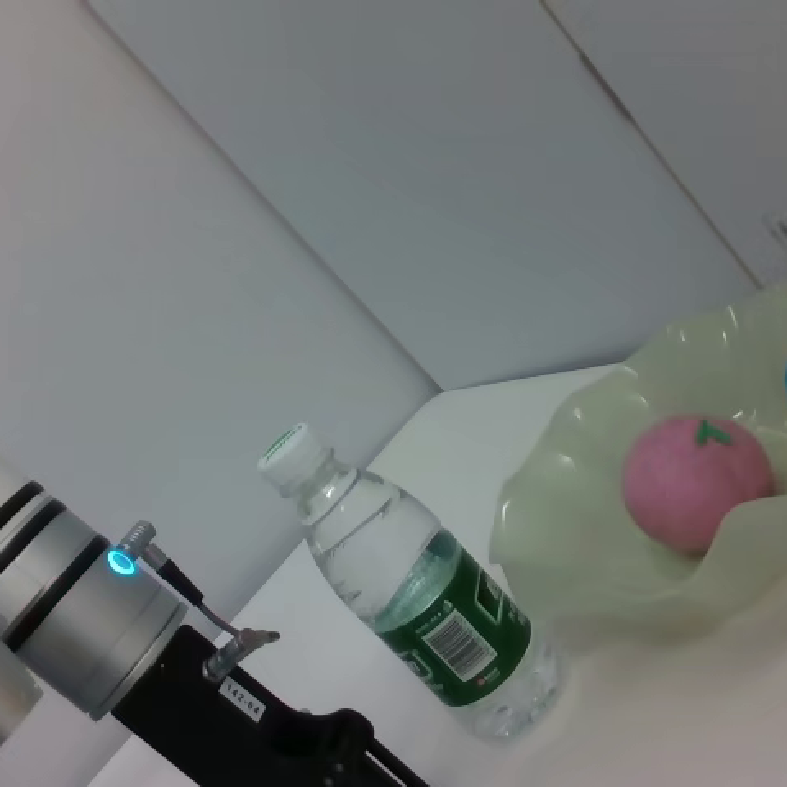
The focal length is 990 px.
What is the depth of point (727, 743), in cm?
38.2
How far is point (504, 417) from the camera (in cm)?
79.9
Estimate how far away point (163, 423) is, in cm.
88.8
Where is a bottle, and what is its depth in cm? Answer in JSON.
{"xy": [427, 609], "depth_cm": 45.2}
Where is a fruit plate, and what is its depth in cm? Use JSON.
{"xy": [582, 543], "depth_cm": 52.5}
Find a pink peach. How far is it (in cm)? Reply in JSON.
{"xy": [697, 479], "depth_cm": 44.8}
